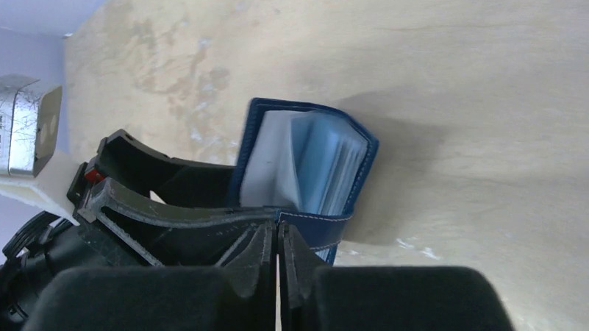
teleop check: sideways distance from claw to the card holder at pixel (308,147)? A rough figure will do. Right by 2 centimeters
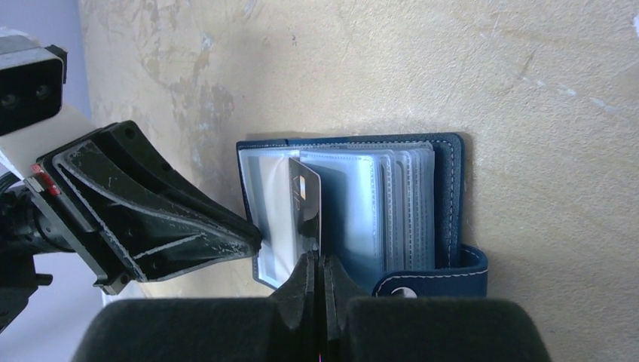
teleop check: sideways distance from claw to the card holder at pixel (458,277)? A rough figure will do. Right by 5 centimeters
